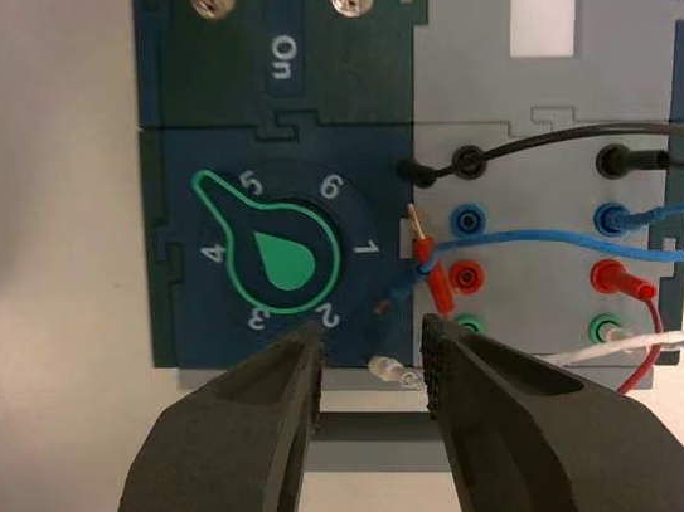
**what is distance between pixel 369,468 and the empty blue socket @ 466,220
Tell me briefly.**
Just about 11.3 centimeters.

**Tell me the distance from the viewpoint to pixel 67,224. Tell me briefly.**
Depth: 30.9 centimeters.

**What's the depth of the empty blue socket @ 466,220 in this frame? Tell me briefly.**
It's roughly 21.2 centimeters from the lens.

**Distance of the red plug @ 431,277 relative to the green knob @ 284,258? Tell me briefly.**
Estimated: 5.8 centimeters.

